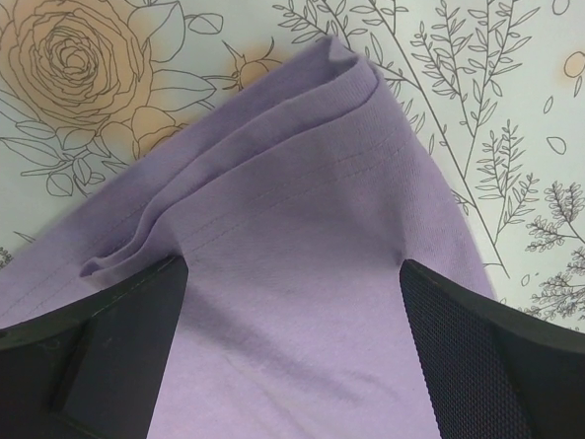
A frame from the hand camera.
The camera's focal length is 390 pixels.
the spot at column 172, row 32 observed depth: 4.4 inches
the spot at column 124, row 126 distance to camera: 4.9 inches
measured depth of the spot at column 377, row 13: 4.6 inches
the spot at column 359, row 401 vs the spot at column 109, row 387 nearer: the spot at column 109, row 387
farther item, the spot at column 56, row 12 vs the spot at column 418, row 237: the spot at column 418, row 237
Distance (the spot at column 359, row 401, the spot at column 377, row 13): 7.1 inches
